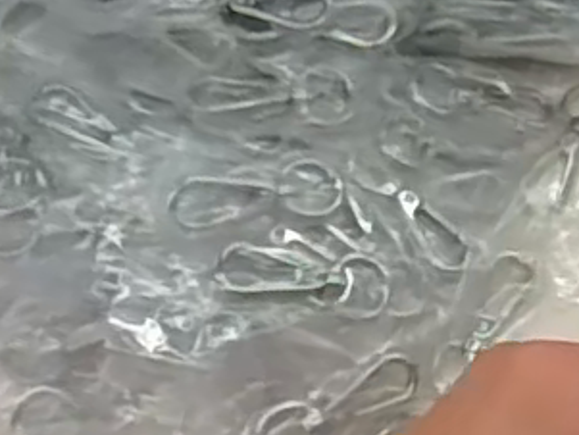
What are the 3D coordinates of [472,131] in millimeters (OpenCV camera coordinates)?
(67, -31, 408)

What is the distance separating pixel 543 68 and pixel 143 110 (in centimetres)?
15.1

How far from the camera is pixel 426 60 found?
407mm

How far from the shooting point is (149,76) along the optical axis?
15.57 inches

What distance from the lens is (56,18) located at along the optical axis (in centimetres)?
40.4

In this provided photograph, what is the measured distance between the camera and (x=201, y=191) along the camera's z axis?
0.367m

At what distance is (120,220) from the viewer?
368 mm

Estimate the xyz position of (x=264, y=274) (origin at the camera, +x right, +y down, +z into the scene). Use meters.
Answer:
(-0.007, 0.019, 0.369)

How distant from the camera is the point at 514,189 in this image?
1.319 ft

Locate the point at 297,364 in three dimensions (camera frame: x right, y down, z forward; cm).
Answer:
(0.3, 4.8, 36.8)

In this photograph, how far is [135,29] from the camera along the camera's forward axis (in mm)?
399

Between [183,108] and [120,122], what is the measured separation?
0.83 inches

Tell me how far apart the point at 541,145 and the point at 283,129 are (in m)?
0.096

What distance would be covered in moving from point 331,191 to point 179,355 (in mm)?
74

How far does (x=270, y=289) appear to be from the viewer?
14.47 inches

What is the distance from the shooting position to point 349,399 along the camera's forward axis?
1.209 ft
